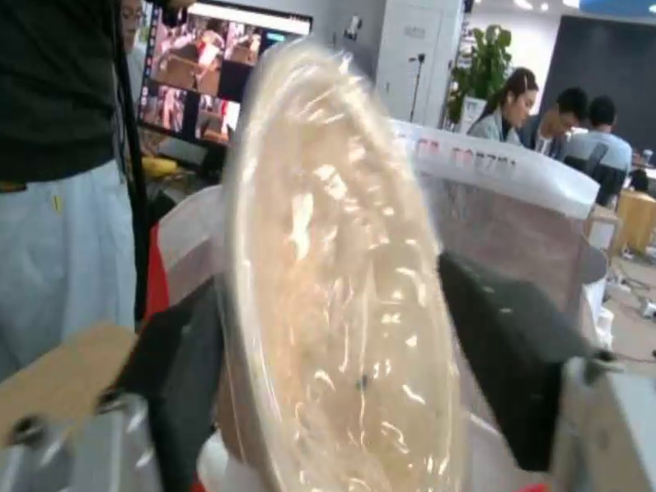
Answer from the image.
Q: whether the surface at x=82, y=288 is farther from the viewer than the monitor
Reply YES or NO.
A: NO.
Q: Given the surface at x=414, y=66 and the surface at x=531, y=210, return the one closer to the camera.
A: The surface at x=531, y=210.
